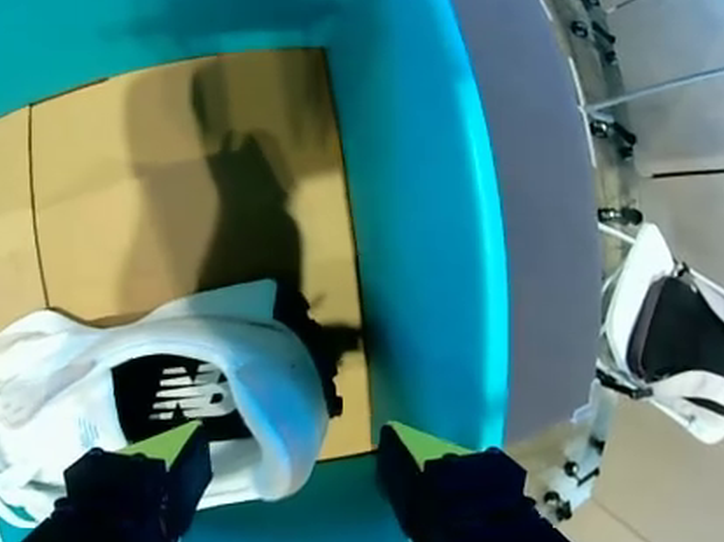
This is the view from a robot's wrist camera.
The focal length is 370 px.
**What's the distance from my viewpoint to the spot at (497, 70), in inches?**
10.0 in

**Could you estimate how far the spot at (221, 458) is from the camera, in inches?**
6.2 in

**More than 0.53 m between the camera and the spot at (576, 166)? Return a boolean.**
False

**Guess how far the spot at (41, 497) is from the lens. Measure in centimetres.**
9.3 cm

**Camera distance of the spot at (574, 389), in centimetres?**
30.6 cm

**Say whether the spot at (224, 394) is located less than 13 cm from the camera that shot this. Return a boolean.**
False

